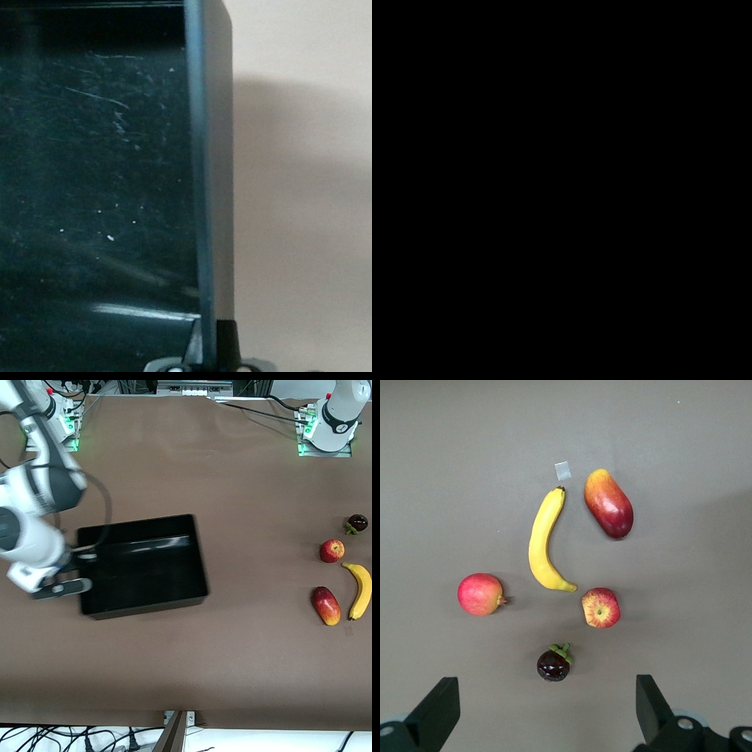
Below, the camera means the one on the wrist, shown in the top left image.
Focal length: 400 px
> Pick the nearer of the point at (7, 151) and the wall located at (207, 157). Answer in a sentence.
The nearer one is the wall located at (207, 157).
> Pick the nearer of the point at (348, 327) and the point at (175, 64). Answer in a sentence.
The nearer one is the point at (175, 64).
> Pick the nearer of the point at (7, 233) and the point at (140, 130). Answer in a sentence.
The nearer one is the point at (140, 130).
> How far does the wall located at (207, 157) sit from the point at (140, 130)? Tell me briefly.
12.6 centimeters
